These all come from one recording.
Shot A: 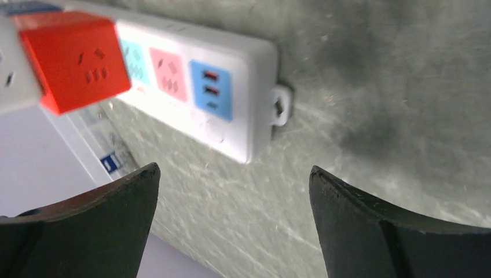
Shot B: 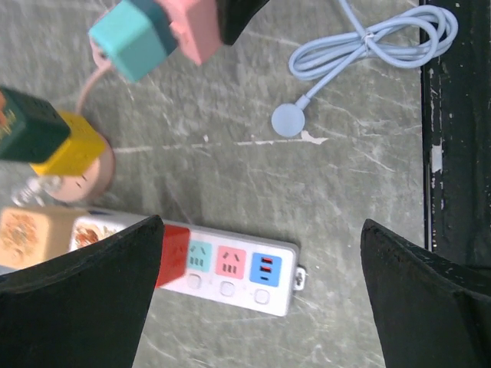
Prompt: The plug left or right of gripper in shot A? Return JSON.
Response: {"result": "left"}

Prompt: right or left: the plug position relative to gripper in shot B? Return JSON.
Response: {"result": "left"}

